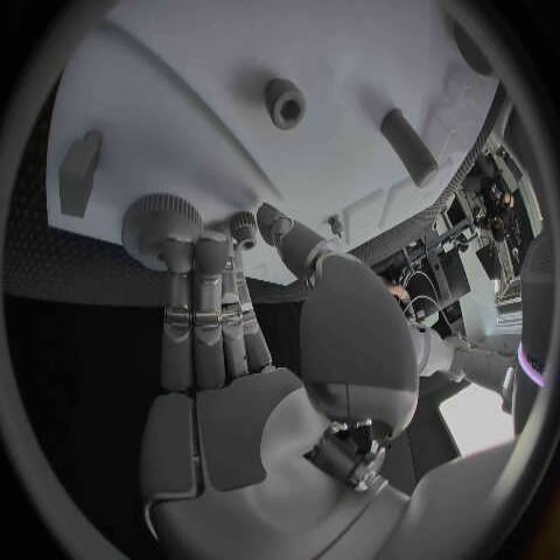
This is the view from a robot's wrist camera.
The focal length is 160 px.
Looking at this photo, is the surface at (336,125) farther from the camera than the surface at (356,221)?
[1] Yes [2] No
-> [2] No
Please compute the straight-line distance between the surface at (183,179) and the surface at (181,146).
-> 0.7 inches
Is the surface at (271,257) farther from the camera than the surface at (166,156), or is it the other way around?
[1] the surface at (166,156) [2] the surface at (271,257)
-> [2] the surface at (271,257)
